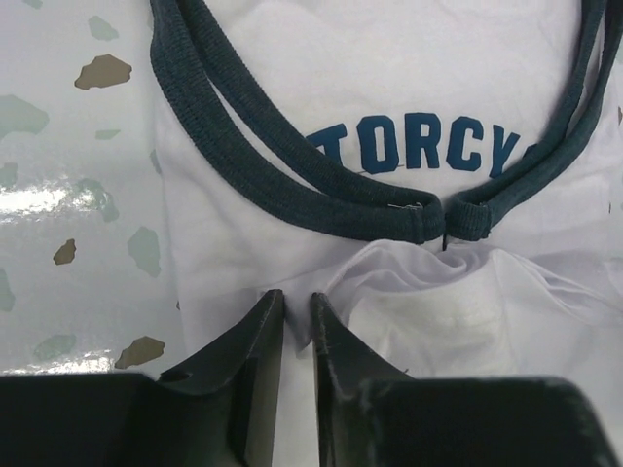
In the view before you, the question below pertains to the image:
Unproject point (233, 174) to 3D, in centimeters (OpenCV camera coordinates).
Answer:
(-3.1, -2.3, 14.0)

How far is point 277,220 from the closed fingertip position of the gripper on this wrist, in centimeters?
3.3

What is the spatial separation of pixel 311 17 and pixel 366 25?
1.01 inches

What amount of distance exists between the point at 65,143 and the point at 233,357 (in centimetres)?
10.7

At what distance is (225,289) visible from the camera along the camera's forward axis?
154 millimetres

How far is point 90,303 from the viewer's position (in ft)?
0.47

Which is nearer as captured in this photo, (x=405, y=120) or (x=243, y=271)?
(x=243, y=271)

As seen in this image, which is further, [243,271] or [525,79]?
[525,79]

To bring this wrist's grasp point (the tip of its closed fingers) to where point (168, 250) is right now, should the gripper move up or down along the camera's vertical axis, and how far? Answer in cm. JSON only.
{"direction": "up", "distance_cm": 1.9}

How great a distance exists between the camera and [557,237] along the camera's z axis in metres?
0.22

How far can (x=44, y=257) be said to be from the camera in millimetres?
136

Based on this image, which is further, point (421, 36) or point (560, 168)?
point (560, 168)

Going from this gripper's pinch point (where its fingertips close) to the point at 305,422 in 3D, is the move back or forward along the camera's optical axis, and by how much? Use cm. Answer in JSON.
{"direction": "forward", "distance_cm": 2.4}

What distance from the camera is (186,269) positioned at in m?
0.15

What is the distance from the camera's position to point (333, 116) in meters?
0.17

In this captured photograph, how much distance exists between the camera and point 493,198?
0.607ft

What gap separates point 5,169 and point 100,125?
0.04 m

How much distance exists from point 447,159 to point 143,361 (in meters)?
0.17

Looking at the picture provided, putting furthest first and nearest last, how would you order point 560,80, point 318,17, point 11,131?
point 560,80 > point 318,17 > point 11,131

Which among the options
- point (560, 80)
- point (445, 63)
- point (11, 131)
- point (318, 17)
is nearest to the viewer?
point (11, 131)

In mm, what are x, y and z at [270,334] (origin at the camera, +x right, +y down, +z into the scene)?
(-12, 25, 99)

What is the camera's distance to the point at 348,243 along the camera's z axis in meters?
0.17

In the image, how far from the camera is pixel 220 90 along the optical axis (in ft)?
0.45

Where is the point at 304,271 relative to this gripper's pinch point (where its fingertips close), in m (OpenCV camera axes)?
(0.002, -0.010, 0.012)

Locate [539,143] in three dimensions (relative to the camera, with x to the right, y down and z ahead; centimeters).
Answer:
(11.9, -5.0, 20.1)

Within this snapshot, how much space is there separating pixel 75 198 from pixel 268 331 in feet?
0.30
